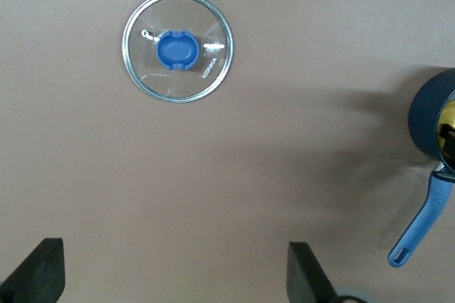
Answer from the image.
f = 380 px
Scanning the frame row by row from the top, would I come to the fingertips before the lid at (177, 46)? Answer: no
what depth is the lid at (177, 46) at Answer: 54.9 cm
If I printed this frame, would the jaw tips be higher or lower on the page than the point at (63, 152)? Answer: lower
